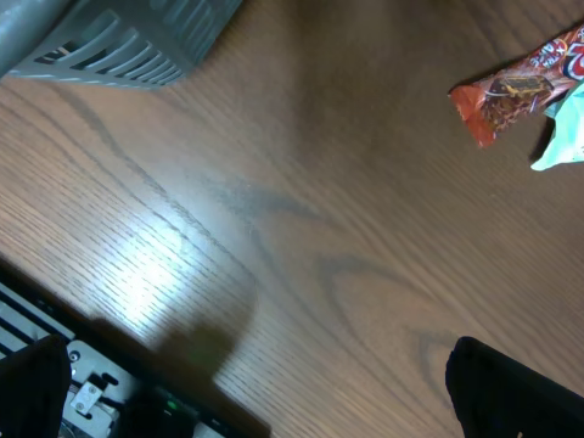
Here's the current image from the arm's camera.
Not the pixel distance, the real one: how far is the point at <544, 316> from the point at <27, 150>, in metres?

0.468

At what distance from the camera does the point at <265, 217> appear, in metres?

0.333

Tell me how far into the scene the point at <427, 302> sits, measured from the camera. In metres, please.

0.356

